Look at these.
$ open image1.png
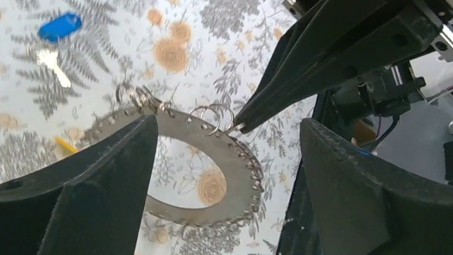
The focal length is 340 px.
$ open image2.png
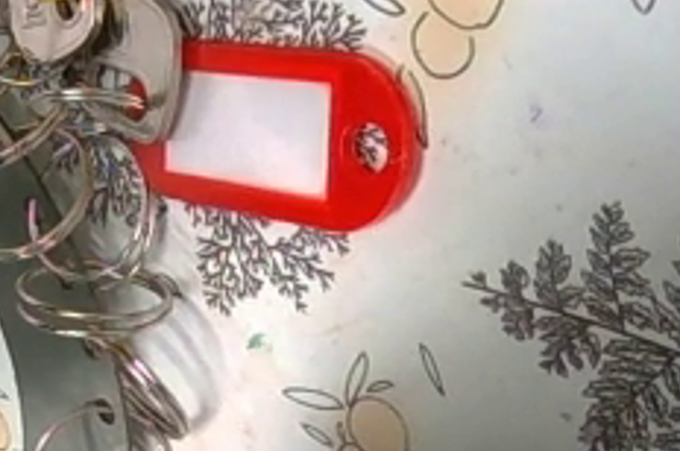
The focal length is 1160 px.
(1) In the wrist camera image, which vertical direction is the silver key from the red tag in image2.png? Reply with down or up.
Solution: up
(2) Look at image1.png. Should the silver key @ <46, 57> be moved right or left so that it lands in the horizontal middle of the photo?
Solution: right
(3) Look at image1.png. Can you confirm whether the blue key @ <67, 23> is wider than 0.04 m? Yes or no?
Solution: no
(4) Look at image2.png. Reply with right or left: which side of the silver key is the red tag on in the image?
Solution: right
